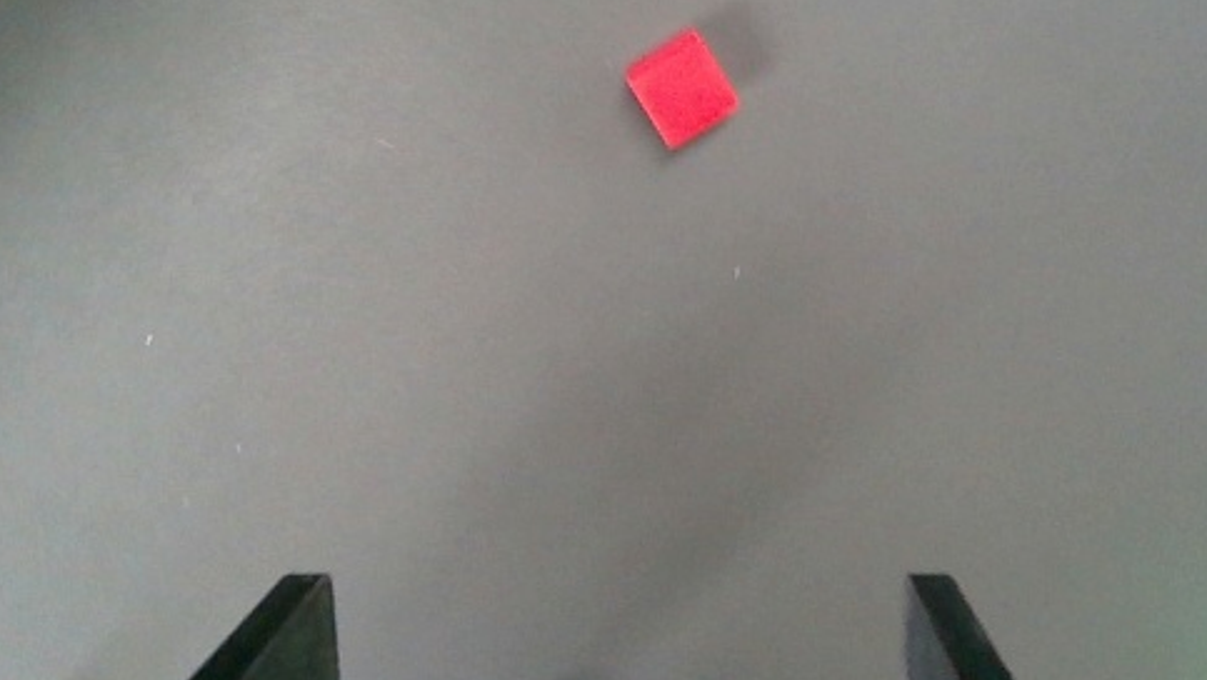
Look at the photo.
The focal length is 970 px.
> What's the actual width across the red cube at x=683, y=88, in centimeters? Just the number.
3.9
